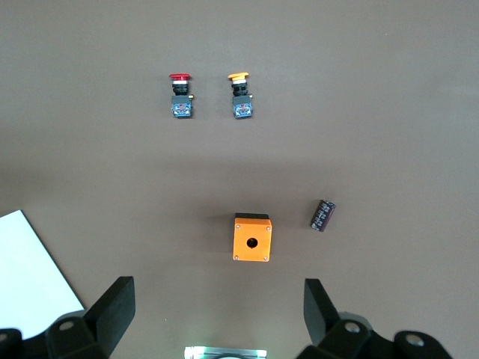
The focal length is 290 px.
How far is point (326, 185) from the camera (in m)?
0.60
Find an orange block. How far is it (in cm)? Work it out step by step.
Pixel: (253, 228)
Endpoints: (251, 260), (254, 213)
Size in pixels = sqrt((254 - 251)^2 + (260 - 213)^2) = 47 px
Actual size ≈ 9.4 cm
Distance from the camera = focal length * actual size / size in pixels = 290 * 9.4 / 47 = 58.0 cm
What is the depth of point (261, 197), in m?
0.61
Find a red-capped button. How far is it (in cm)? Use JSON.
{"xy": [177, 76], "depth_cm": 52.2}
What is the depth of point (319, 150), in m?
0.59
